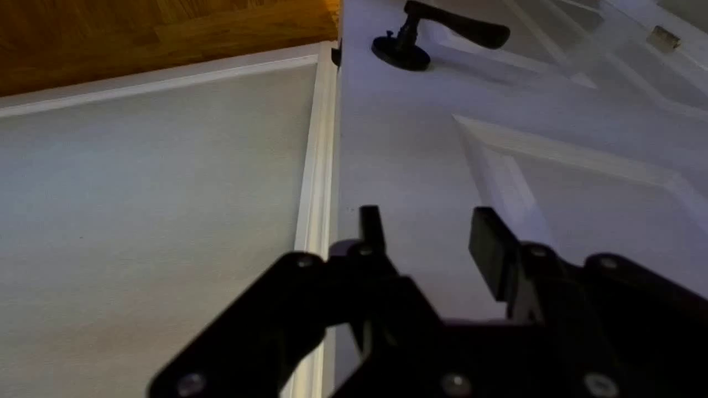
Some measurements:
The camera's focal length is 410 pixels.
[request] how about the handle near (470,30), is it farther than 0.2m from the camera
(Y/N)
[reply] Y
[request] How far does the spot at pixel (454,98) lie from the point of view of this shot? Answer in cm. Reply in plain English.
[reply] From the viewpoint of this photo, the spot at pixel (454,98) is 41.8cm away.
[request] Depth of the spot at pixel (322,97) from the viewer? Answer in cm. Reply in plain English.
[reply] Relative to the camera, the spot at pixel (322,97) sits at a depth of 110.8cm.
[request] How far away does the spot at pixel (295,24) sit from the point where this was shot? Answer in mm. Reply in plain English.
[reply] Along the camera's viewing axis, the spot at pixel (295,24) is 1378mm out.
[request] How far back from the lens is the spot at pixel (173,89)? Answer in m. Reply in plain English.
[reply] In camera coordinates, the spot at pixel (173,89) has a depth of 1.259m.
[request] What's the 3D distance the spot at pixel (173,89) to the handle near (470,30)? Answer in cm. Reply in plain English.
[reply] The distance separating the spot at pixel (173,89) and the handle near (470,30) is roughly 109.3cm.
